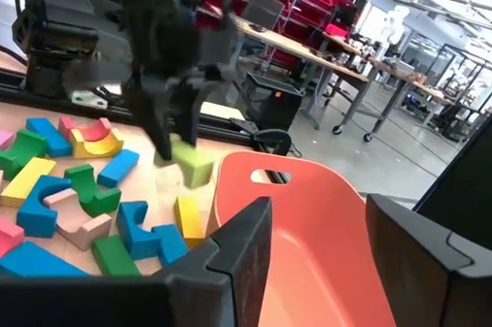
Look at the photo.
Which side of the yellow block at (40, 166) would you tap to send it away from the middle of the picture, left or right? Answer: Right
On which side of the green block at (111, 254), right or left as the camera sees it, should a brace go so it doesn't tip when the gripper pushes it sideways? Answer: Left
